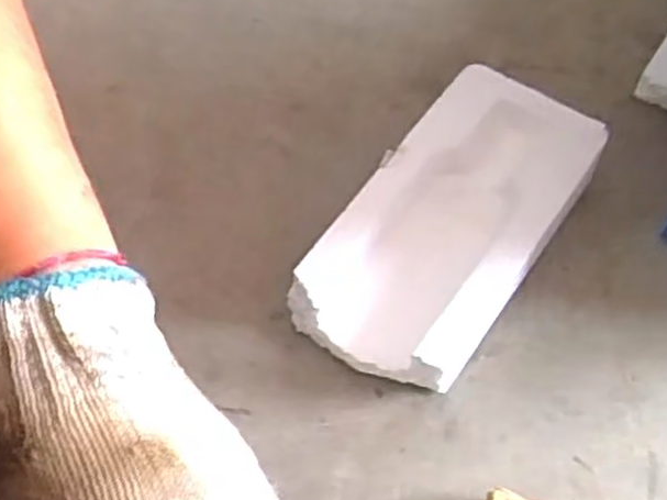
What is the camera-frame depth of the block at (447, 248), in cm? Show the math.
Edges: (535, 89), (347, 365)
Real span across the line of sight ≈ 21.7 cm
Apparent span = sqrt((535 - 347)^2 + (365 - 89)^2) = 334 px
Focal length ≈ 830 px
Depth = focal length * real span / apparent span = 830 * 21.7 / 334 = 53.9 cm
